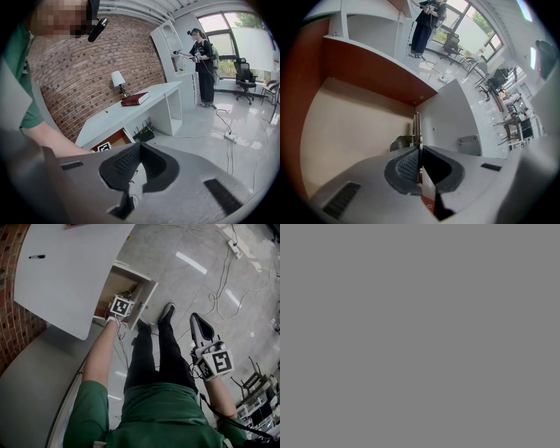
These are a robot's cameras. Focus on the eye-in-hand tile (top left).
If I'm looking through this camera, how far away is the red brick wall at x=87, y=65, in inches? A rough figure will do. 24
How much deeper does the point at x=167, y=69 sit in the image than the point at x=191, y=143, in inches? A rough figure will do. 22
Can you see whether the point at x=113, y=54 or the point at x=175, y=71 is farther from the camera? point at x=175, y=71
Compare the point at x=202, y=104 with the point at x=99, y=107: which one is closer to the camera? point at x=99, y=107
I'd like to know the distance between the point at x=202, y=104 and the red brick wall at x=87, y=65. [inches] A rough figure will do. 89
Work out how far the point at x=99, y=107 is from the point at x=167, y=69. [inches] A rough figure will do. 59
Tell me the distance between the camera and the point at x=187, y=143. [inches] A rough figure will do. 28
